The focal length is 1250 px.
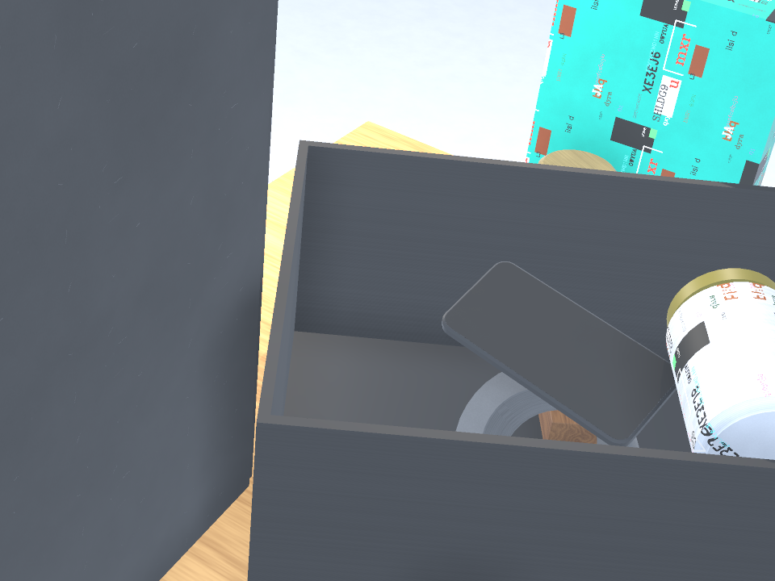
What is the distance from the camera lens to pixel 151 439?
0.69 meters

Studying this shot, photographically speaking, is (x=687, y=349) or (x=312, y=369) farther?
(x=312, y=369)

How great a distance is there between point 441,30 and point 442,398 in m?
2.96

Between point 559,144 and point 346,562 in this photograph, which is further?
point 559,144

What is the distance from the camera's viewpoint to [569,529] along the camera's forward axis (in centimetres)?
68.6

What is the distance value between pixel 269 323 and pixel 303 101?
7.782 feet

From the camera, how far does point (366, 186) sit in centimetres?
90.0

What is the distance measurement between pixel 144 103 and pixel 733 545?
39.8 cm

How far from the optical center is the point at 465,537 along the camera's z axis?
690 mm

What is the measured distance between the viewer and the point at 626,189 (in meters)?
0.90

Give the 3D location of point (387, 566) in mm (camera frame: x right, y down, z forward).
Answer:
(0, 157, 706)

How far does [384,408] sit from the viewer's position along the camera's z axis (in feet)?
3.00

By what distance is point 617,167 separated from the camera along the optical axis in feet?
3.38

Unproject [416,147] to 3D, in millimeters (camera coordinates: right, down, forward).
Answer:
(29, -143, 1244)

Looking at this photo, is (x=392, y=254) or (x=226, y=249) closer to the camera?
(x=226, y=249)

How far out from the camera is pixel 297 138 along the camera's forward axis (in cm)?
313.3

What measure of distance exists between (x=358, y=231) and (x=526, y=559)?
313 millimetres
